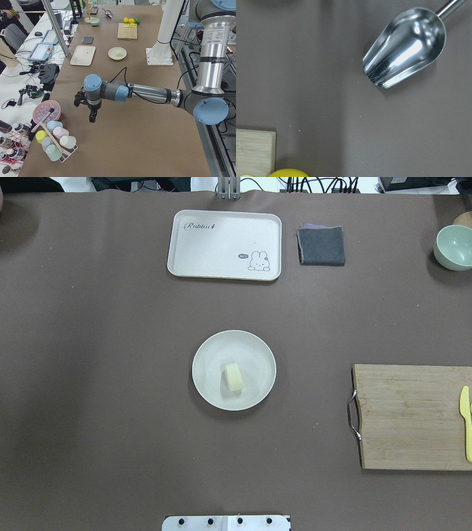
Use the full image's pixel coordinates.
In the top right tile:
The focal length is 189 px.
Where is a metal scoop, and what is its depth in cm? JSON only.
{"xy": [406, 47], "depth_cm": 32.6}
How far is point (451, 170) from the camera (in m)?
0.35
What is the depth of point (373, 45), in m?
0.33
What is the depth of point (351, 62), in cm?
35.5
